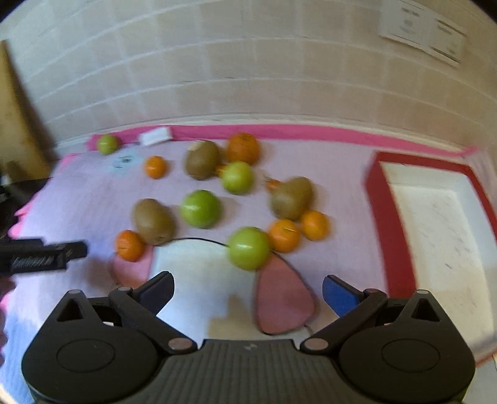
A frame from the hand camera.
Moving the kiwi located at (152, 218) away from the photo's centre by pulling: which side is the puller on, right or left?
A) right
B) left
B
Which image direction, right or left, takes a centred tool away from the kiwi?
A) right
B) left
A
